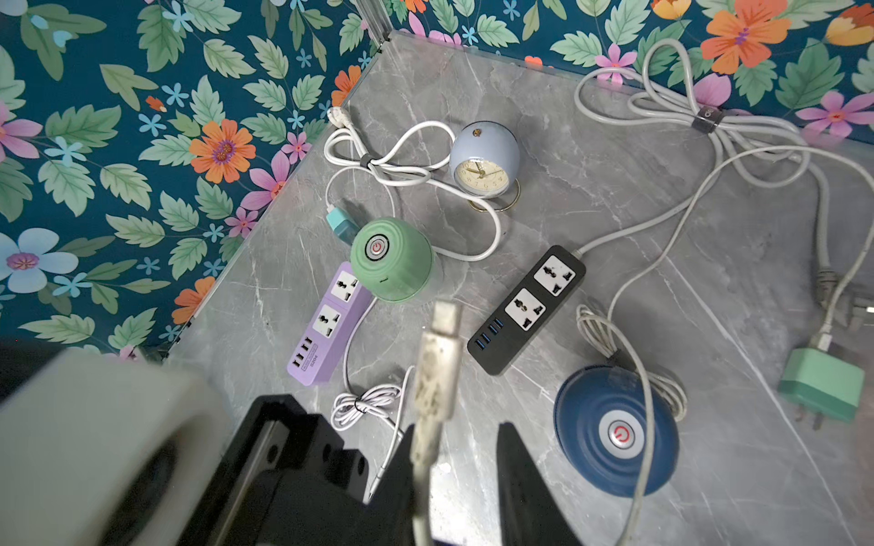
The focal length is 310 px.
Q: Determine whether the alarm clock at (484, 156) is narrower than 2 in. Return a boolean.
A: False
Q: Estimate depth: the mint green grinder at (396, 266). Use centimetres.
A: 32.0 cm or so.
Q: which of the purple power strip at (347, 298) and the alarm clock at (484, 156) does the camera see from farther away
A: The purple power strip is further.
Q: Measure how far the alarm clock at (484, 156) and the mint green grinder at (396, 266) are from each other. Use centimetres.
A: Best guess: 15.5 cm.
